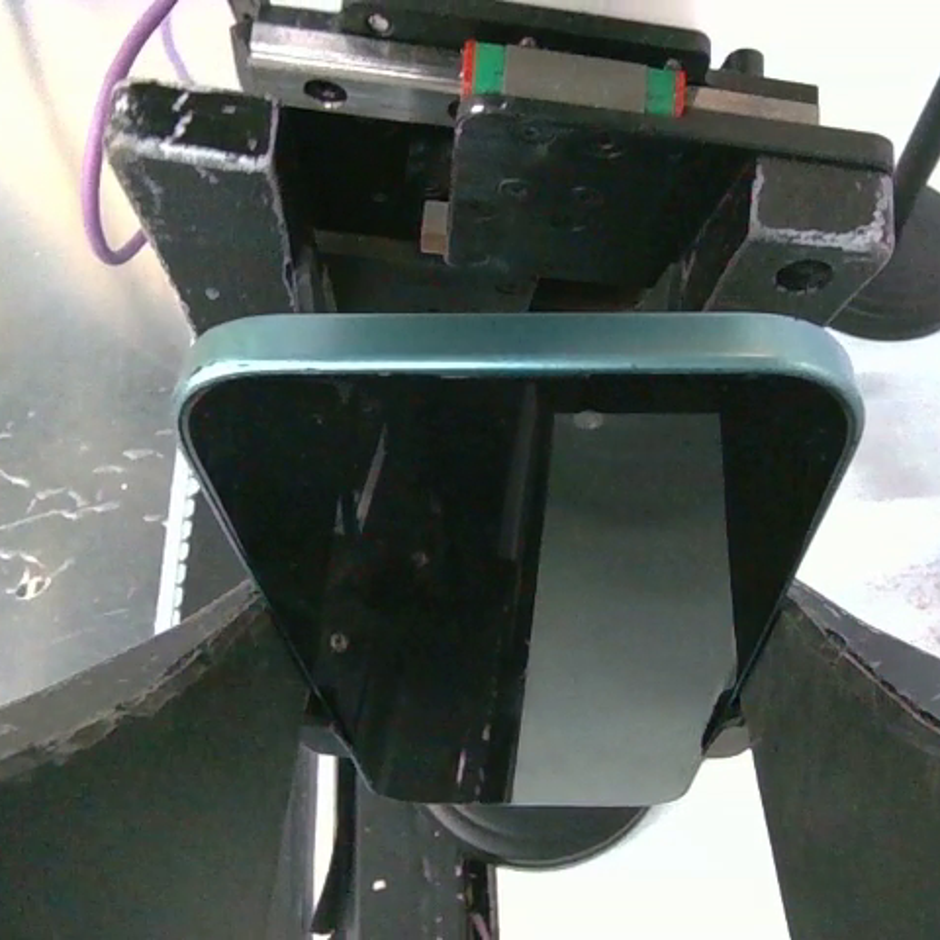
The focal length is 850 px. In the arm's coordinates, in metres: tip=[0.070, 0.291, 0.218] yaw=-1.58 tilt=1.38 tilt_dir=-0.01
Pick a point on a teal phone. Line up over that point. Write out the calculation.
Teal phone: at (521, 490)
Spot straight below the gripper: (521, 572)
Gap right in the picture ~ 0.002 m
Gap up in the picture ~ -0.012 m (measured in the arm's xy plane; from this camera angle, the point appears above the landing spot)
Picture right, in the arm's axes = (cos(yaw), sin(yaw)) = (cos(-1.58), sin(-1.58)) = (-0.009, -1.000)
Picture up, in the arm's axes = (-sin(yaw), cos(yaw)) = (1.000, -0.009)
Move = gap right * picture right + gap up * picture up = 0.002 * (-0.009, -1.000) + (-0.012) * (1.000, -0.009) = (-0.012, -0.002) m
Target = tip + move = (0.070, 0.291) + (-0.012, -0.002) = (0.058, 0.289) m
Distance to move = sqrt((-0.012)**2 + (-0.002)**2) = 0.012 m
Lined up before moving (within 0.02 m)? 0.012 < 0.02, so yes
